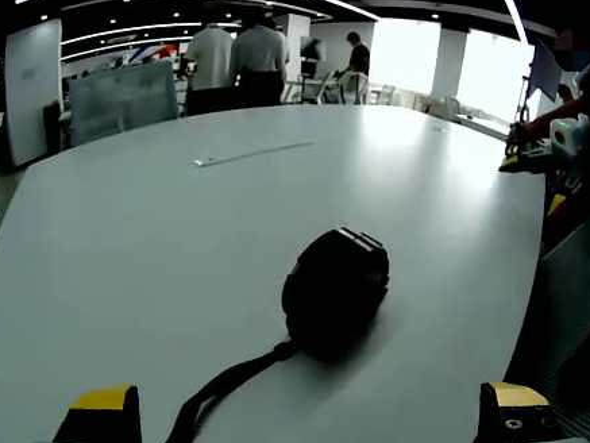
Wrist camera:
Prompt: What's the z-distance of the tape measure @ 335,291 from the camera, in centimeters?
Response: About 19.4 cm.

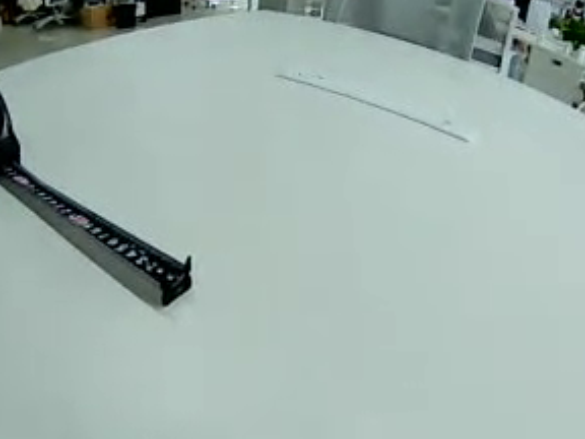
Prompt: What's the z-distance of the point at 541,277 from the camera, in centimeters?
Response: About 32.6 cm.

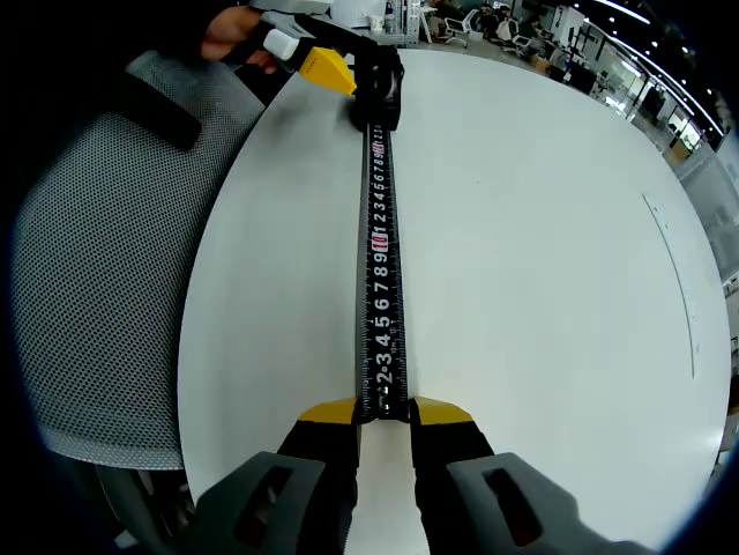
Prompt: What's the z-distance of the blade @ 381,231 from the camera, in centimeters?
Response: About 15.4 cm.

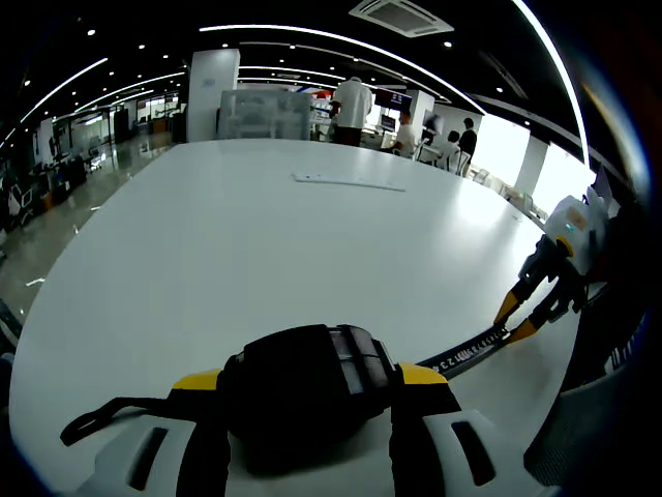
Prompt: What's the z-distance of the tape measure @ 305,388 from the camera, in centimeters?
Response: About 6.8 cm.

